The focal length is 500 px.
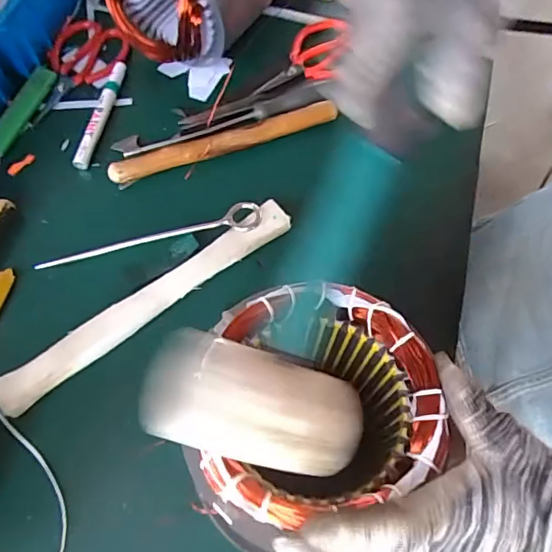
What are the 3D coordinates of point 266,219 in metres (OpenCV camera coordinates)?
(-0.009, -0.054, 0.483)

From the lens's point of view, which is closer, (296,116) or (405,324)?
(405,324)

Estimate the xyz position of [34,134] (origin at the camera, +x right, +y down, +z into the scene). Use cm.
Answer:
(-26.6, -15.6, 55.4)

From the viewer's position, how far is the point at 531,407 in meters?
0.44

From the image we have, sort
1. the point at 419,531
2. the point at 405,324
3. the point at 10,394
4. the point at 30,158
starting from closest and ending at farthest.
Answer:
the point at 419,531 → the point at 405,324 → the point at 10,394 → the point at 30,158

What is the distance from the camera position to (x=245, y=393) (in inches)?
8.09

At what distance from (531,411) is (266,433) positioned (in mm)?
332

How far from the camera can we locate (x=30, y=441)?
1.378 feet

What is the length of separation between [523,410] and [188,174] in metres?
0.40

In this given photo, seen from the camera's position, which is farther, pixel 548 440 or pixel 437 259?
pixel 437 259

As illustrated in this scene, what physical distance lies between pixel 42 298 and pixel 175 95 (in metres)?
0.27

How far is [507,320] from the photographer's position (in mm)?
500

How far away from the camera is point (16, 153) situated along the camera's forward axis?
0.54 metres

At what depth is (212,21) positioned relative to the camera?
503 millimetres

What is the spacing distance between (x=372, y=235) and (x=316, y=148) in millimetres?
111

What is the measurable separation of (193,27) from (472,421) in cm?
44.1

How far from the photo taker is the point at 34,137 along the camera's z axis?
1.809 ft

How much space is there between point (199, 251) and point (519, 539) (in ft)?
1.11

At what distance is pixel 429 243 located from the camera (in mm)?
500

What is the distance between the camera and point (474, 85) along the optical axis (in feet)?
0.67

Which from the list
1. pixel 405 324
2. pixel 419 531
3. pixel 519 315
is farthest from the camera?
pixel 519 315

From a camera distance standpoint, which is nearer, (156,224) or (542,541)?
(542,541)

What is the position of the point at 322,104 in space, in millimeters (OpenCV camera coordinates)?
(50, -185, 544)
